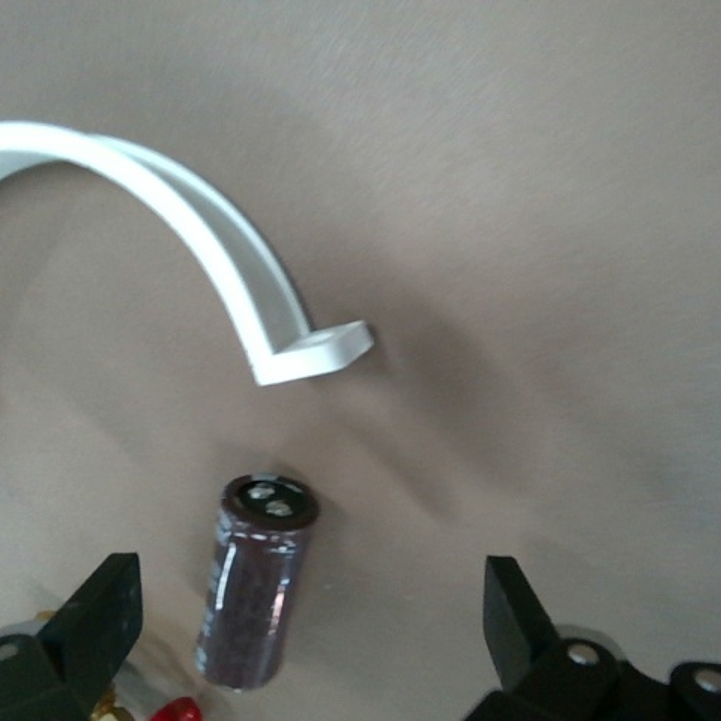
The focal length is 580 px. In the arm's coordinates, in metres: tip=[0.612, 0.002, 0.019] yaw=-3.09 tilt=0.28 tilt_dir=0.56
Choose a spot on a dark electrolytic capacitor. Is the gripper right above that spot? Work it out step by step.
Dark electrolytic capacitor: at (257, 577)
Spot straight below the gripper: (336, 540)
Gap right in the picture ≈ -0.017 m
Gap up in the picture ≈ 0.000 m
Picture right, in the arm's axes = (cos(yaw), sin(yaw)) = (cos(-3.09), sin(-3.09)) = (-0.999, -0.052)
Picture up, in the arm's axes = (-sin(yaw), cos(yaw)) = (0.052, -0.999)
Move = gap right * picture right + gap up * picture up = -0.017 * (-0.999, -0.052) + 0.000 * (0.052, -0.999) = (0.017, 0.001) m
Goal = tip + move = (0.612, 0.002) + (0.017, 0.001) = (0.629, 0.003) m
Length of the move = sqrt(0.017^2 + 0.001^2) = 0.017 m
Lined up (within 0.02 m)? 0.017 < 0.02, so yes
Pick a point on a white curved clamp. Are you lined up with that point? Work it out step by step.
White curved clamp: at (322, 346)
Spot straight below the gripper: (336, 540)
Gap right in the picture ≈ 0.006 m (measured in the arm's xy plane; from this camera angle, the point appears left of the landing spot)
Gap up in the picture ≈ 0.069 m
Picture right, in the arm's axes = (cos(yaw), sin(yaw)) = (cos(-3.09), sin(-3.09)) = (-0.999, -0.052)
Picture up, in the arm's axes = (-sin(yaw), cos(yaw)) = (0.052, -0.999)
Move = gap right * picture right + gap up * picture up = 0.006 * (-0.999, -0.052) + 0.069 * (0.052, -0.999) = (-0.002, -0.069) m
Goal = tip + move = (0.612, 0.002) + (-0.002, -0.069) = (0.610, -0.067) m
Length of the move = sqrt((-0.002)^2 + (-0.069)^2) = 0.069 m
Lined up (within 0.02 m)? 0.069 >= 0.02, so no
